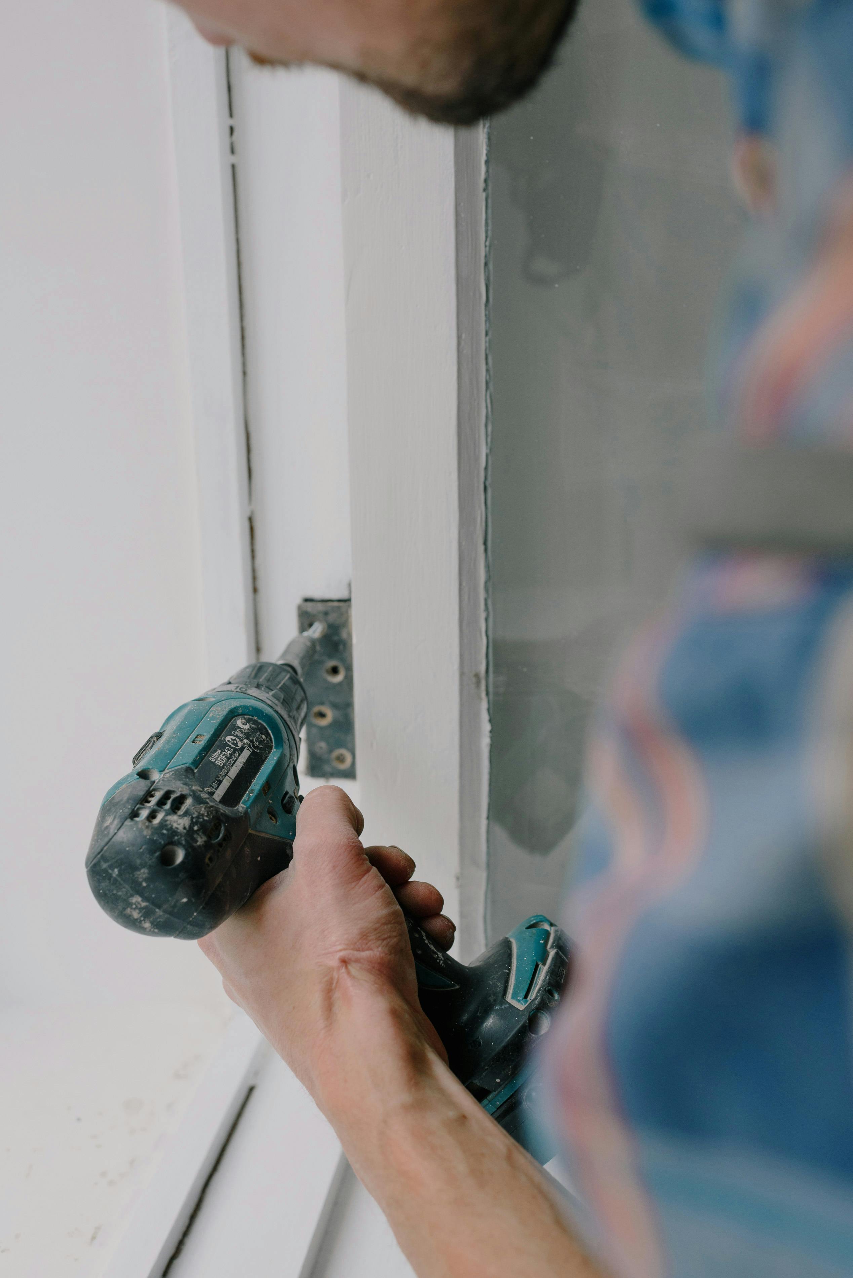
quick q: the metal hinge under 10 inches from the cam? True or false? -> false
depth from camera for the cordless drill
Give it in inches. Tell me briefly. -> It's about 14.9 inches away.
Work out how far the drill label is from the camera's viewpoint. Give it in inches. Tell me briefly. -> About 15.4 inches from the camera.
